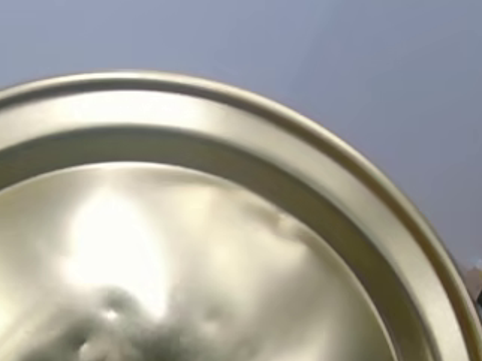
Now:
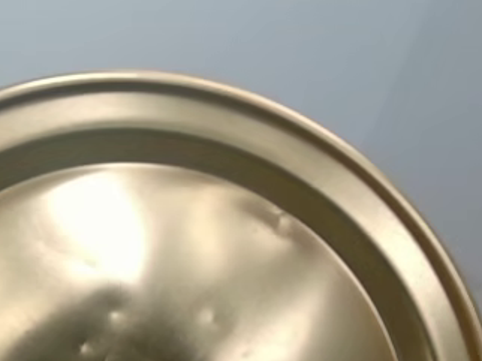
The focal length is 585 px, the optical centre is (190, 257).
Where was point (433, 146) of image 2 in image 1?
[417, 17]
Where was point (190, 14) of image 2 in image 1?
out of view
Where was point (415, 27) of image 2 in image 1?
out of view
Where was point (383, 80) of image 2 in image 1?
out of view
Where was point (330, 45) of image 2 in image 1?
out of view
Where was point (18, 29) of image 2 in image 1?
out of view
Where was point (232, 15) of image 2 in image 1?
out of view
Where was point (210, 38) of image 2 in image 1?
out of view
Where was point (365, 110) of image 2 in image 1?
out of view
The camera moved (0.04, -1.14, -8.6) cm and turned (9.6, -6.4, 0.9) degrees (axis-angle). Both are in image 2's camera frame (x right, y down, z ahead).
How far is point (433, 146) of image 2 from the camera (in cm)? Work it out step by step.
In image 1: (417, 17)
Lens distortion: small
Corrected for the turn = (417, 17) rotated by (-9.6, 6.4, -0.9) degrees = (478, 112)
Shift in x = 478 - 433 = 45 px
Pixels from centre = 478 - 190 = 288 px
Depth = (focal length * move right - pixels from centre * move ahead) / shift = (585 * 0.04 - 288 * (-8.6)) / 45 = (23.4 - (-2476.8)) / 45 = 2500.2 / 45 = 55.6 cm
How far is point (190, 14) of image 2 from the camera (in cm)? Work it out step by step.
In image 1: out of view, so can't triangulate
Depth: about 43.0 cm
